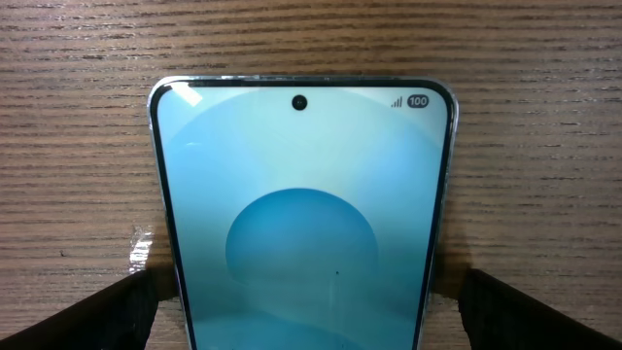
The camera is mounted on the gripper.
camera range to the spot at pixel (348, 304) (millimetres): 93
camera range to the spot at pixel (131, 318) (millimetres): 82
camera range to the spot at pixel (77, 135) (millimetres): 82
